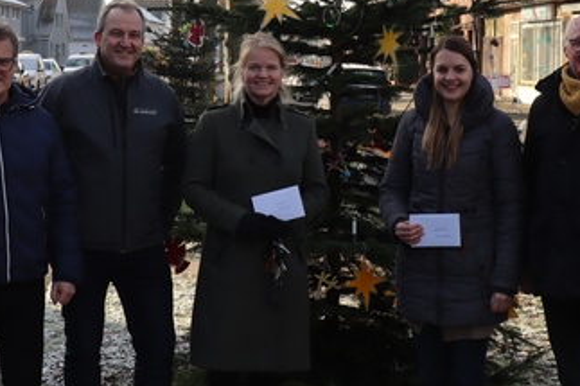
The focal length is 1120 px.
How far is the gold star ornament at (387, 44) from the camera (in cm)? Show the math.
Edges: (391, 28), (384, 59)
Physical span ≈ 14.8 cm
Span in pixels = √((391 − 384)² + (59 − 28)²) = 32 px
Depth = focal length × physical span / span in pixels = 1120 × 14.8 / 32 = 518.0 cm
